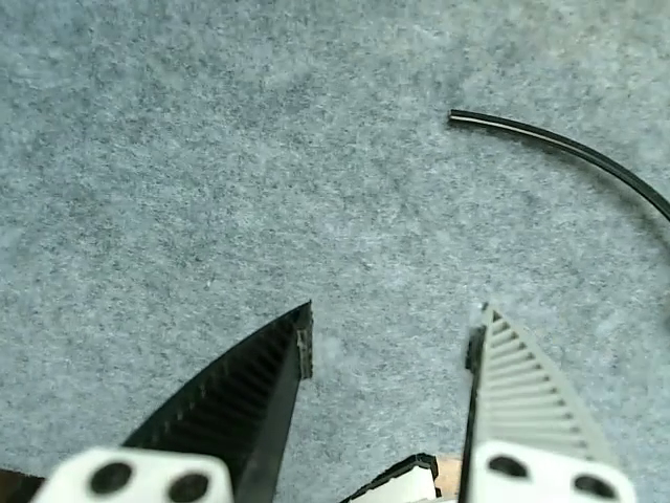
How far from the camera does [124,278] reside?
201 millimetres

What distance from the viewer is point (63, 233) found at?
0.19 meters

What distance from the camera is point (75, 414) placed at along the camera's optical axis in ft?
0.78

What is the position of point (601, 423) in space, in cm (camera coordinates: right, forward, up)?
(13.7, 24.4, -8.8)

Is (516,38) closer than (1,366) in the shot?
Yes

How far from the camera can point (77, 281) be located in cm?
20.2

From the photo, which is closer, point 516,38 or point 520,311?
point 516,38

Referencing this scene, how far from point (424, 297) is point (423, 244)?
26 mm

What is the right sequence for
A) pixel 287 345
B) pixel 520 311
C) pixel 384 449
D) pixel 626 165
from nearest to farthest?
pixel 287 345, pixel 626 165, pixel 520 311, pixel 384 449

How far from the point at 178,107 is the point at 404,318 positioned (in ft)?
0.41

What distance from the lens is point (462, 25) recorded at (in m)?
0.16

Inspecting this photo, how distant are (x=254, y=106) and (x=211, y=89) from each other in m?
0.02

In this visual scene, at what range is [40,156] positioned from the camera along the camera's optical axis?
6.94 inches

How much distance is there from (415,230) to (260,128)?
0.237 ft

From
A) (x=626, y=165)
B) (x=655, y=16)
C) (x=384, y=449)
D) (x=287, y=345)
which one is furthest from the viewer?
(x=384, y=449)

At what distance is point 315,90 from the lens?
16.6 cm

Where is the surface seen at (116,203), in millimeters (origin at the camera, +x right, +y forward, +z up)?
(-85, 185, 19)

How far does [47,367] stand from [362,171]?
6.87 inches

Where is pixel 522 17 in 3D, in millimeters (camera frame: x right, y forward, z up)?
(62, 156, 77)

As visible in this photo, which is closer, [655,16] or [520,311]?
[655,16]

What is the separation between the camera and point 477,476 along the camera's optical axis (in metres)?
0.07

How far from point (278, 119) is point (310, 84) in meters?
0.02

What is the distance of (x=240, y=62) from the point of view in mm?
161
